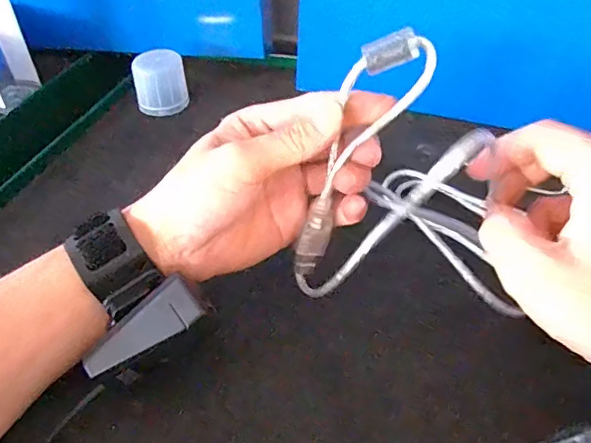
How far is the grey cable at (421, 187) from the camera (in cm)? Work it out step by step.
Edge pixels: (367, 44), (523, 316)
Physical size: about 16.2 cm
Size in the image = sqrt((523 - 367)^2 + (316 - 44)^2) = 314 px
Focal length: about 500 px
Distance from the camera = focal length * physical size / size in the image = 500 * 16.2 / 314 = 25.8 cm
